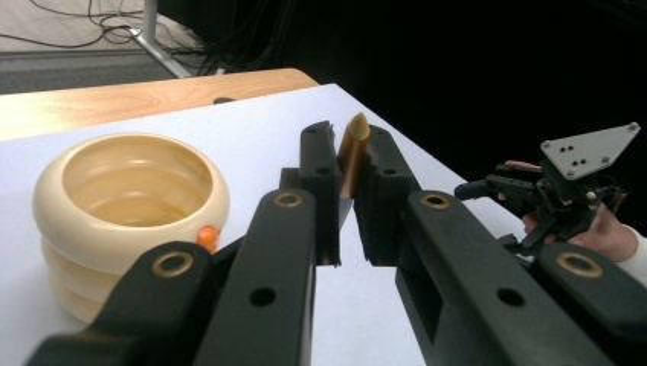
Who is nearer to the camera, the slim pencil at (x=353, y=148) or the point at (x=337, y=20)?

the slim pencil at (x=353, y=148)

Who is nearer to the camera, the point at (x=136, y=48) or the point at (x=365, y=23)?

the point at (x=365, y=23)

Who is nearer to the camera, the point at (x=205, y=49) or the point at (x=234, y=112)?

the point at (x=234, y=112)

Who is nearer to the camera, the point at (x=222, y=38) or the point at (x=266, y=166)?

the point at (x=266, y=166)

